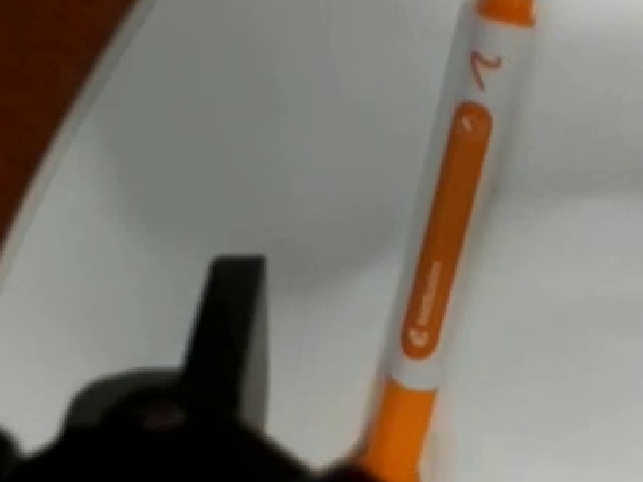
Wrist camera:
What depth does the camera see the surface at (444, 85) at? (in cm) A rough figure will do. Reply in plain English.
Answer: The distance from the camera to the surface at (444, 85) is 21 cm.
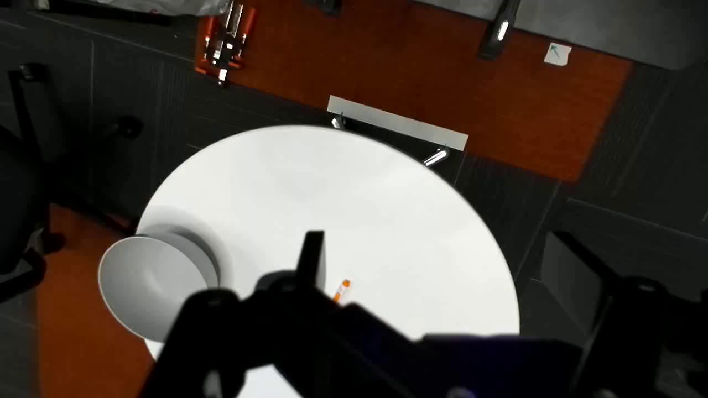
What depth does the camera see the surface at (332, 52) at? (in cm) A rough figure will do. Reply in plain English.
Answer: The distance from the camera to the surface at (332, 52) is 128 cm.
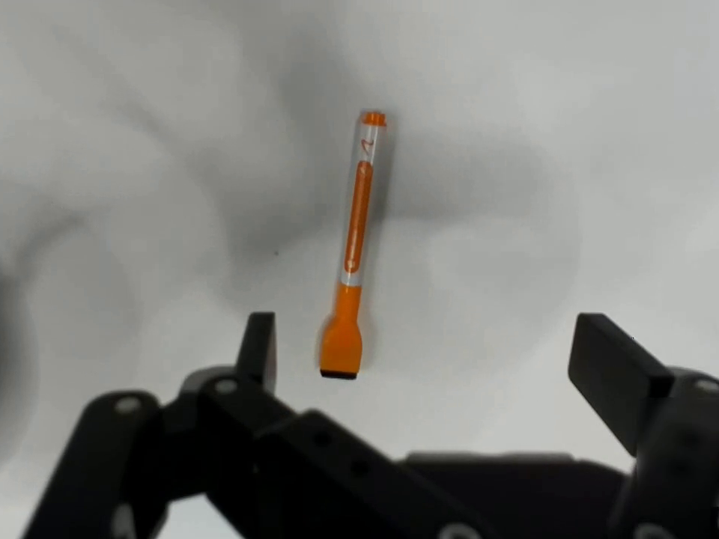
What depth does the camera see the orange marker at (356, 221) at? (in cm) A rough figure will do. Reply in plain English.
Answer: The distance from the camera to the orange marker at (356, 221) is 24 cm.
